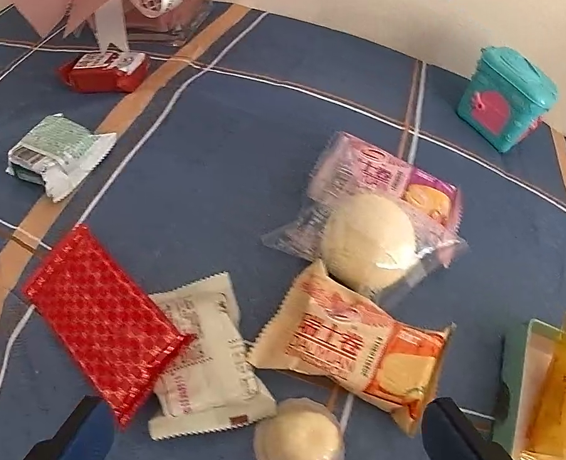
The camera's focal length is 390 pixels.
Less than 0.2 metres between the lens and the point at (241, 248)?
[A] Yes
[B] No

B

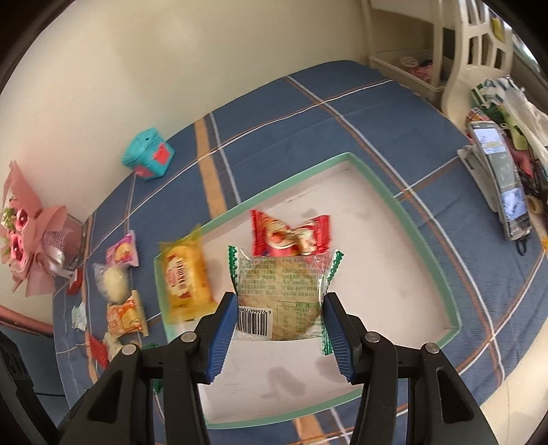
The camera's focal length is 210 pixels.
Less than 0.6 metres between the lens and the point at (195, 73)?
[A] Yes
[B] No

A

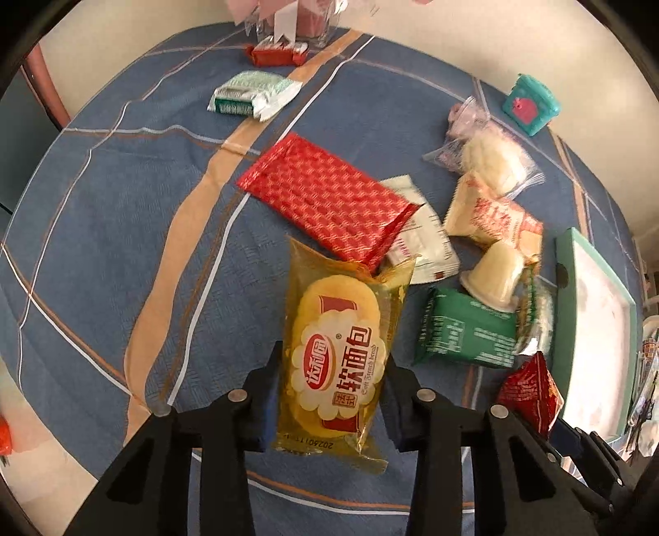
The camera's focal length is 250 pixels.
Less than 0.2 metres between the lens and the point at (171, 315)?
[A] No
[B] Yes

B

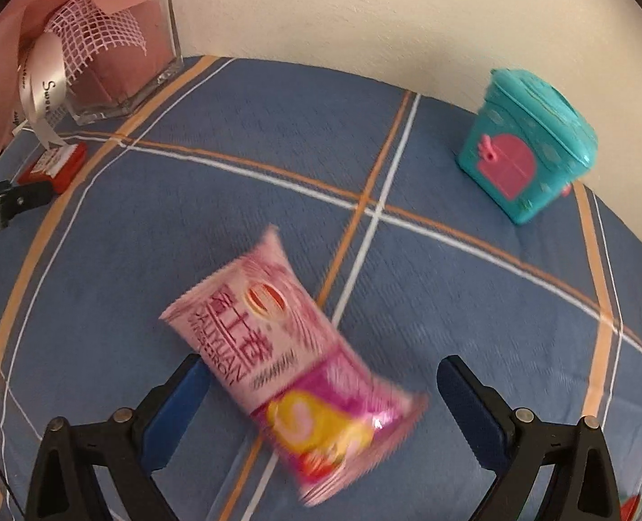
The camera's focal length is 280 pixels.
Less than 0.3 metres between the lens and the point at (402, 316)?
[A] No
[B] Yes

B

